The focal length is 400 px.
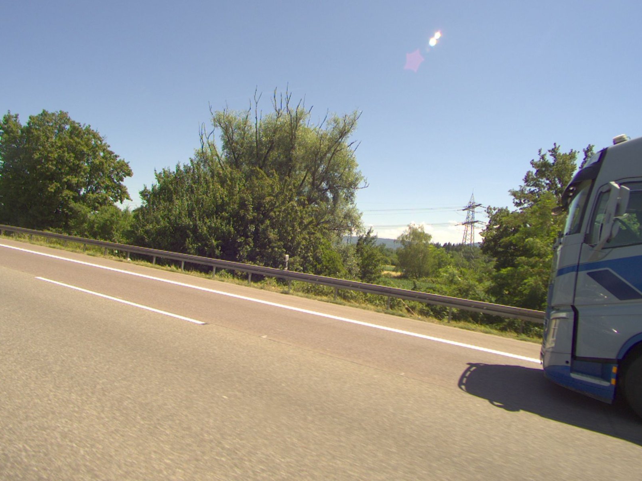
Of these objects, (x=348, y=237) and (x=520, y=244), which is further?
(x=348, y=237)

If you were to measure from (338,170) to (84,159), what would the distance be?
21065 mm

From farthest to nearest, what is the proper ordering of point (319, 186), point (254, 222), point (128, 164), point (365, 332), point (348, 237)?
point (128, 164) > point (348, 237) > point (319, 186) > point (254, 222) > point (365, 332)

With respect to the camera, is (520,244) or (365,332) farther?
(520,244)

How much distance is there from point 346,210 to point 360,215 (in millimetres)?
1180

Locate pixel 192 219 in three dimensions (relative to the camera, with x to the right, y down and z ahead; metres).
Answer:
(-6.67, -1.03, 20.20)

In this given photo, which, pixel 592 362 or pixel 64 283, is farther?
pixel 64 283

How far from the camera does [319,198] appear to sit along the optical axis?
2594 centimetres

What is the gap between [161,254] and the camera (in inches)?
730

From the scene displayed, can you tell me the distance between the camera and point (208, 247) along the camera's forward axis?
65.4 ft

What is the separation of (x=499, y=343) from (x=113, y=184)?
33918 mm

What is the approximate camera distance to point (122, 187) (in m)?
35.1

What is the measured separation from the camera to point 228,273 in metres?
19.2

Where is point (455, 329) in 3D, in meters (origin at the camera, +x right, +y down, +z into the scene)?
(3.74, 2.39, 11.21)

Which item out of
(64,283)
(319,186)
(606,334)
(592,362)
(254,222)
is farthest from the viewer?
(319,186)

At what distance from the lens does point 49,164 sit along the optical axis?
2922cm

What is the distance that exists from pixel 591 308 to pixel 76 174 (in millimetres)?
35968

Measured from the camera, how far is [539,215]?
50.4 ft

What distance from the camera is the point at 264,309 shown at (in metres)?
10.00

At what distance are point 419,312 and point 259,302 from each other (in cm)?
616

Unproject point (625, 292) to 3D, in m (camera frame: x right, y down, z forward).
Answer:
(3.80, 0.63, 5.13)

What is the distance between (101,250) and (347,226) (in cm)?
1666

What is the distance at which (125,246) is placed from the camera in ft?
64.6
